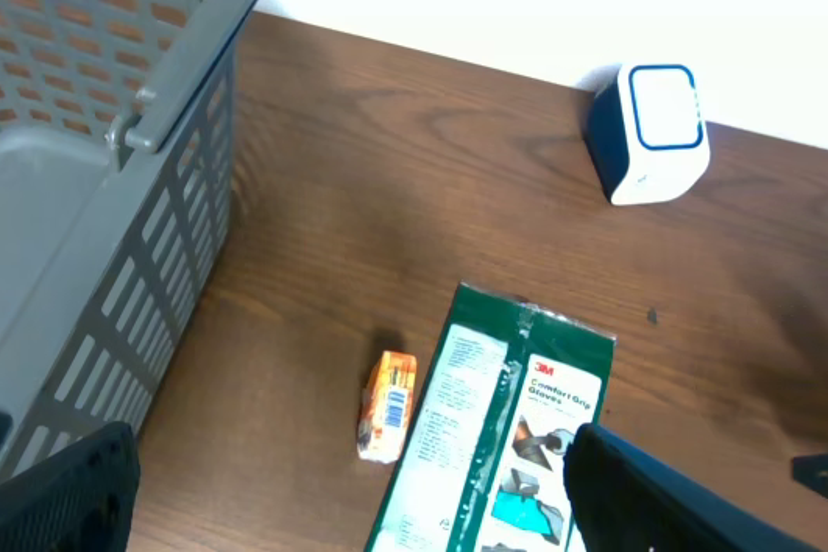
Query: gripper pushed 110 millimetres where it points... still short of the package at <387, 398>? Answer yes or no.
Result: yes
Query: Could you tell me how far to the left or right the package at <387, 398> is from the fingers in mm? Reply in plain English.
Result: Around 30 millimetres right.
